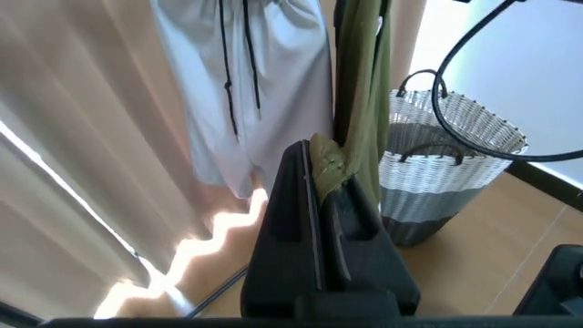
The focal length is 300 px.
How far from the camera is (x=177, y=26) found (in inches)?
18.27

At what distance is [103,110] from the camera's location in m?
0.643

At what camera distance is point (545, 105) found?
103.8 centimetres

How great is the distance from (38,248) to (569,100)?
64.59 inches

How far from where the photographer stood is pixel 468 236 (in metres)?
1.056

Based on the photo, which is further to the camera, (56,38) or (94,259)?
(94,259)

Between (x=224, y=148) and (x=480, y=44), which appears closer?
(x=224, y=148)

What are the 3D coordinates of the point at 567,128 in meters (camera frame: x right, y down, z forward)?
(0.990, -0.126, 1.021)

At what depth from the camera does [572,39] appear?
2.953ft

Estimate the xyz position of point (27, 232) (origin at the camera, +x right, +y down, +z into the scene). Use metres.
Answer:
(-0.602, 0.161, 0.675)

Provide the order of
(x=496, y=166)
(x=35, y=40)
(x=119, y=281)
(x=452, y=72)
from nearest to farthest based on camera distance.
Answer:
(x=35, y=40)
(x=496, y=166)
(x=119, y=281)
(x=452, y=72)

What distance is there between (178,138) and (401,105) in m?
0.707

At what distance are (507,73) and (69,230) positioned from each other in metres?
1.505

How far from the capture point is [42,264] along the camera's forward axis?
0.732 metres

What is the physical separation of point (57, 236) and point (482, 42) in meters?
1.505

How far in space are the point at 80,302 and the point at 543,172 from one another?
1683 mm

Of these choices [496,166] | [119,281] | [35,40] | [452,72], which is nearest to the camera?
[35,40]

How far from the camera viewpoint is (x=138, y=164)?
768 mm

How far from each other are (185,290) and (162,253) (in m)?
0.149

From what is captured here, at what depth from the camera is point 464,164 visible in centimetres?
71.1

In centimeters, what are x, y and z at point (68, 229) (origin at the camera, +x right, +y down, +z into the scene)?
(-55.4, 16.6, 73.8)

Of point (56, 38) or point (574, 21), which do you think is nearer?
point (56, 38)

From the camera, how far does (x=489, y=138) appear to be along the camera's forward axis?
2.928 ft
